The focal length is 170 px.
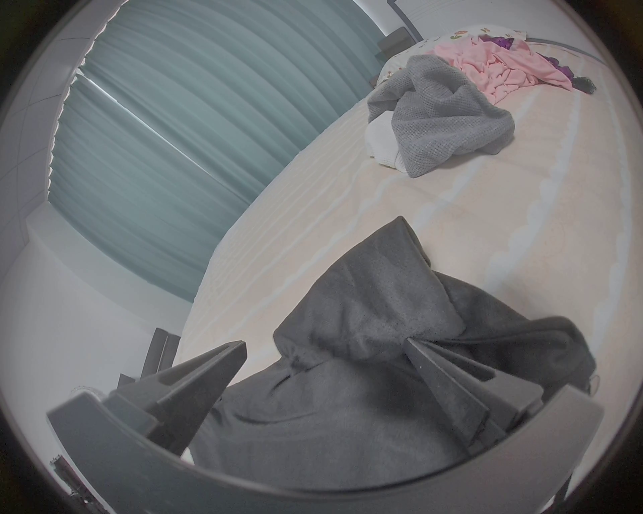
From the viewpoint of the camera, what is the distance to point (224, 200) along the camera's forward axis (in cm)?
130.1

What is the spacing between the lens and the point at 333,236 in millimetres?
217

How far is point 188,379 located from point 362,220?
198 mm

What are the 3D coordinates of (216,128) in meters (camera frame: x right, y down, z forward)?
(-0.736, -0.910, 0.930)

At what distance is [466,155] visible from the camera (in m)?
0.130

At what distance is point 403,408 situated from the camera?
0.236ft

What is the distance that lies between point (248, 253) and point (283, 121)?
111.1cm

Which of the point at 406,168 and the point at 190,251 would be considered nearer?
the point at 406,168

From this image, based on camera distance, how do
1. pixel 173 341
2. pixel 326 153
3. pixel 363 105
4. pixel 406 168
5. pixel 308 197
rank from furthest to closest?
1. pixel 173 341
2. pixel 363 105
3. pixel 326 153
4. pixel 308 197
5. pixel 406 168

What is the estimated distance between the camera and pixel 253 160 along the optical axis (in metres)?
1.143

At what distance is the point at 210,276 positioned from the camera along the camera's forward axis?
2.325 ft

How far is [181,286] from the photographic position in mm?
1805

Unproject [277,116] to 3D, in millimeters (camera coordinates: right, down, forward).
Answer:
(-305, -980, 983)

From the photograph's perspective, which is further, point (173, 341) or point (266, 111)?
point (173, 341)

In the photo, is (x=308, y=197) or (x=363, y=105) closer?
(x=308, y=197)

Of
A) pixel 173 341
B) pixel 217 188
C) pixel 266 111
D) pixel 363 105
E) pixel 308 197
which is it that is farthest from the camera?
pixel 173 341

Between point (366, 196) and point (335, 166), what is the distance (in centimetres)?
19.2

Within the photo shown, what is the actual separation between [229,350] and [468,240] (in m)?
0.165

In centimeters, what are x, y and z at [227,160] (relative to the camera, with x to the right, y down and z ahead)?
(-69.9, -72.1, 109.6)

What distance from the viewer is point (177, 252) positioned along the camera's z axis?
1518mm

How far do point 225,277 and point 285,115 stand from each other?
1.169 metres

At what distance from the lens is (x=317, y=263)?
0.689 ft

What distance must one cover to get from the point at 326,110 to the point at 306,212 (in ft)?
3.909
